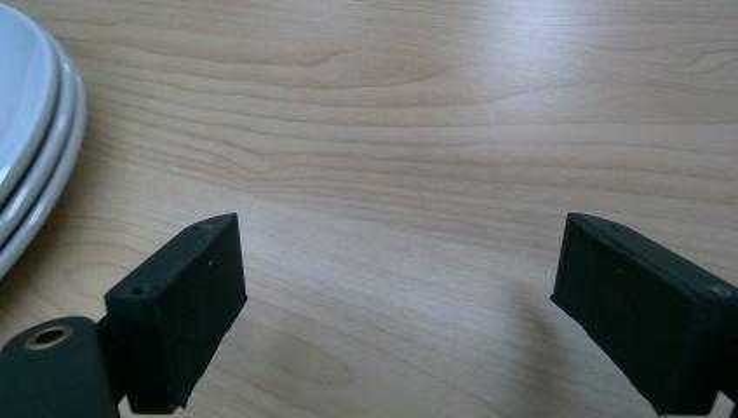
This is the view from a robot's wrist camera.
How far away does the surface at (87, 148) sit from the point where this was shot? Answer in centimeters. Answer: 16.0 centimeters.
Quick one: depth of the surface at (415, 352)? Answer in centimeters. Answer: 10.7 centimeters.
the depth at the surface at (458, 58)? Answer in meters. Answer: 0.169 meters.
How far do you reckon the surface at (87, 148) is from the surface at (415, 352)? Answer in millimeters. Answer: 158 millimeters.
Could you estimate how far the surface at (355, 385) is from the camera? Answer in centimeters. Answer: 10.4 centimeters.
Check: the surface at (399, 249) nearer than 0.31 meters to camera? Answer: Yes.
